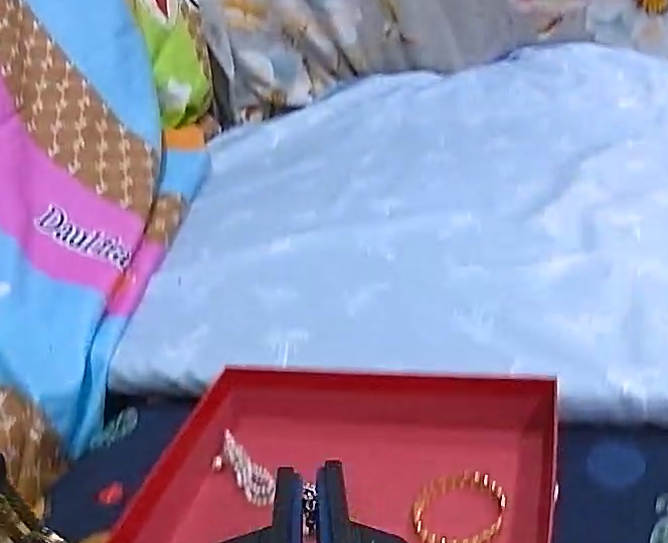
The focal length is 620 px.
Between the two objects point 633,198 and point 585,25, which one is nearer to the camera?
point 633,198

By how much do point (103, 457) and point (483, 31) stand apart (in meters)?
0.952

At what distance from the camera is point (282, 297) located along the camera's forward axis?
552 millimetres

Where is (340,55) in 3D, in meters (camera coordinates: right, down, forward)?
(0.015, -0.418, 1.157)

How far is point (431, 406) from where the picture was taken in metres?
0.417

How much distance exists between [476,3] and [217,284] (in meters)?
0.749

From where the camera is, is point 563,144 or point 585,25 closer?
point 563,144

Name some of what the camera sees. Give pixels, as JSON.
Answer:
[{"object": "thin gold chain", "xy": [309, 500]}, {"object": "tray", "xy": [538, 523]}]

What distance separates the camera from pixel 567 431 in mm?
399

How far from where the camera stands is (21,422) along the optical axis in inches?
18.04

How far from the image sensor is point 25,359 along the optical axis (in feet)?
1.598

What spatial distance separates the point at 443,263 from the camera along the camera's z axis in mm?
558

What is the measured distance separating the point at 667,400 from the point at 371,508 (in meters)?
0.209

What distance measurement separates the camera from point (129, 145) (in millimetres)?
727

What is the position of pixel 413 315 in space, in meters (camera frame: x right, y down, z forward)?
(0.064, 0.035, 0.499)

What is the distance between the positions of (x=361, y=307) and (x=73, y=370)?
25.0 centimetres

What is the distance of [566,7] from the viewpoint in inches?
38.23

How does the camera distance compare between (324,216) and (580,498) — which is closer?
(580,498)
